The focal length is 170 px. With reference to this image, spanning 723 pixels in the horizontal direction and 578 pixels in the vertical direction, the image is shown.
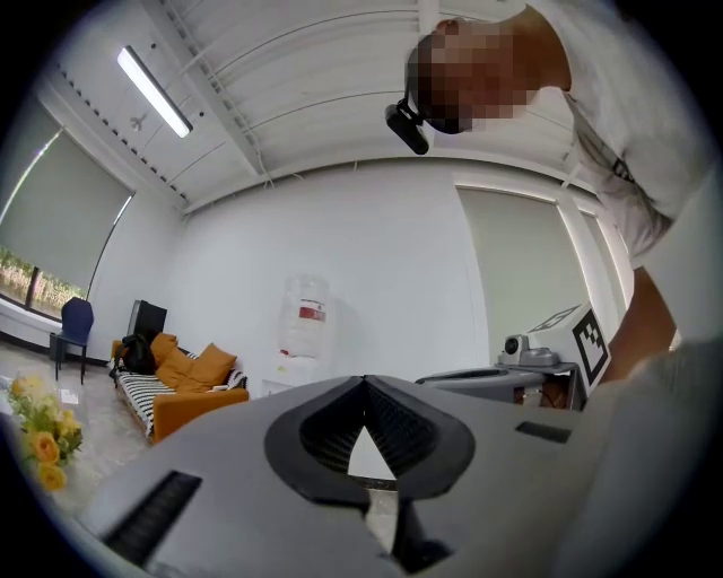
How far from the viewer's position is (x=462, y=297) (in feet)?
3.353

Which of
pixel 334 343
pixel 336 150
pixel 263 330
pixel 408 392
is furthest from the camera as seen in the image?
pixel 336 150

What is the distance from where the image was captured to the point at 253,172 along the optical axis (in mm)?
1611

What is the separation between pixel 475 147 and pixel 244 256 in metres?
2.633

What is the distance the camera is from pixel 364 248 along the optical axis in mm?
1264

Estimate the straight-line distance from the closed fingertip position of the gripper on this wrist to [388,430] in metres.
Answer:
0.042

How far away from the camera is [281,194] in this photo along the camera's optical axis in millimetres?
1725

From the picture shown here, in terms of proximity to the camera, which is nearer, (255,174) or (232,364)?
(232,364)

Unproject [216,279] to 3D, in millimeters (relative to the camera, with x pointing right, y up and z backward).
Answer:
(-1522, 104, -1464)

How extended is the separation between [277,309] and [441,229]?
1406mm

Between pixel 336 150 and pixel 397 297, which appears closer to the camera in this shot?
pixel 397 297

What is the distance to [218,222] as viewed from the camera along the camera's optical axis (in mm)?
1838

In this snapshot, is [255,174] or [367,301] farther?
[255,174]

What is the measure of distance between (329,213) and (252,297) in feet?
3.269

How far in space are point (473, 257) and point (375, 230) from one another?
2.539 ft

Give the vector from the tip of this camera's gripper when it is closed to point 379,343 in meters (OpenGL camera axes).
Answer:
(0.098, -0.282, -0.904)

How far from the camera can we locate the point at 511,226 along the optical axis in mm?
1266

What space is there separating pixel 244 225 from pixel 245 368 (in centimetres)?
154.0

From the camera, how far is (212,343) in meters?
1.192

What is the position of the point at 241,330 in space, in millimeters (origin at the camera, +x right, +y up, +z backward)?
(-987, -336, -1205)

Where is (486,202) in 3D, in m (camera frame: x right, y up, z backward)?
(1.271, 0.888, -1.399)

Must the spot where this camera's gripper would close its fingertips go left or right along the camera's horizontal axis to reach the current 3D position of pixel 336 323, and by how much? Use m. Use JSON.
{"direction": "left", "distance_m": 0.177}

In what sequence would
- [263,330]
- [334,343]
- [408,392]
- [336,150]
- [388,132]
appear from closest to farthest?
[408,392] < [334,343] < [263,330] < [388,132] < [336,150]

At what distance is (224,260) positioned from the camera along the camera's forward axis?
5.040 ft

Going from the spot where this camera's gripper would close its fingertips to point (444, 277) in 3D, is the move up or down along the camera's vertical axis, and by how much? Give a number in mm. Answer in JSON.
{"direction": "up", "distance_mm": 136}

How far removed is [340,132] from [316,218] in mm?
1000

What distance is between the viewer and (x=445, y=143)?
1.325m
